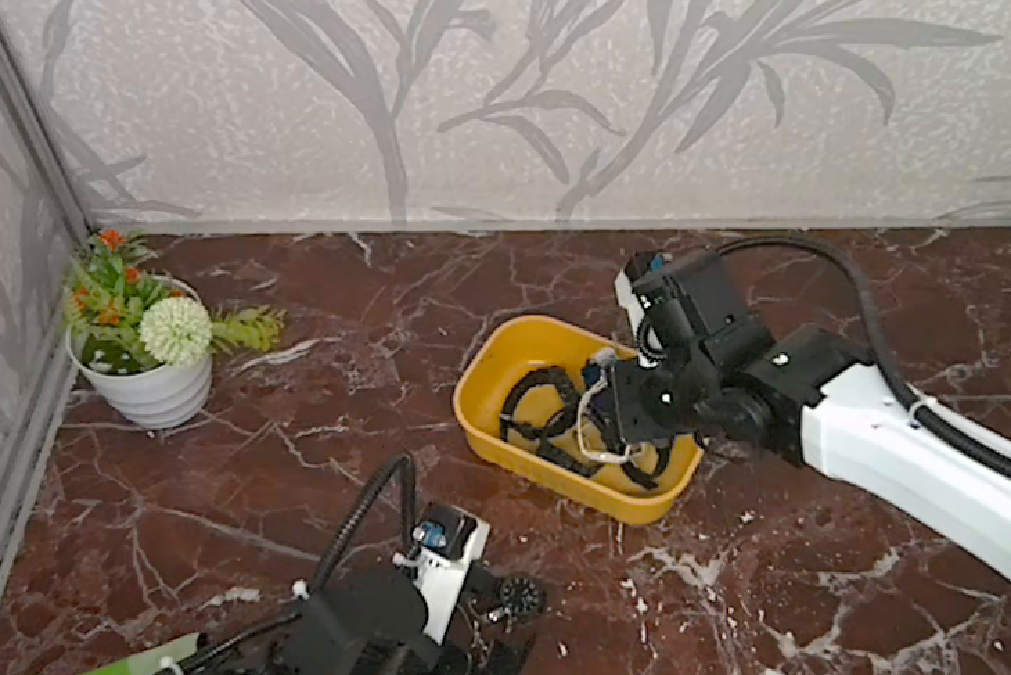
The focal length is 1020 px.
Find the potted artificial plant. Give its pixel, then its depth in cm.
(143, 343), 94.0 cm
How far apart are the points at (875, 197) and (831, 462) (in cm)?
73.2
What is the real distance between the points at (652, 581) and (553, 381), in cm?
22.1
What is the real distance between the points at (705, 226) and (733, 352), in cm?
59.1
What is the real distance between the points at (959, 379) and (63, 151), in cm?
103.1
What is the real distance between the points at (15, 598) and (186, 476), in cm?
18.3
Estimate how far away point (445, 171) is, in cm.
121.2
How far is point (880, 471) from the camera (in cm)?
57.8
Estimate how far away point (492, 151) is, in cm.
119.0
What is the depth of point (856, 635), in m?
0.914
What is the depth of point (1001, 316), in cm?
115.2
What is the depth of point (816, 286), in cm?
118.2
